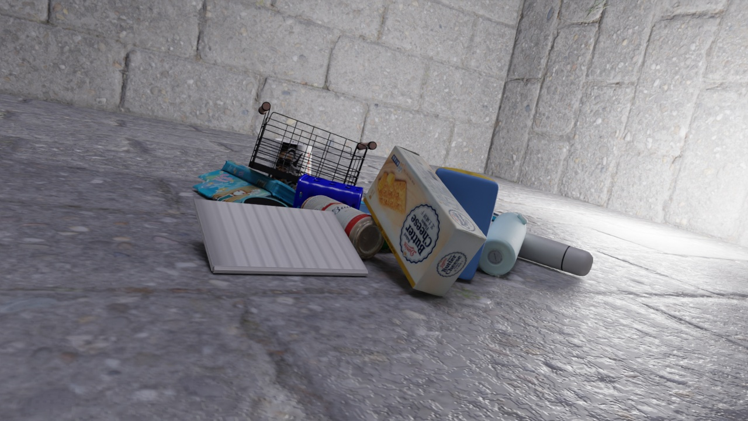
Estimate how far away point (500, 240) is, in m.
0.922
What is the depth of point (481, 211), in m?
0.829
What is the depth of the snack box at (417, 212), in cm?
74.6
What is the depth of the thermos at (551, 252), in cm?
105.0
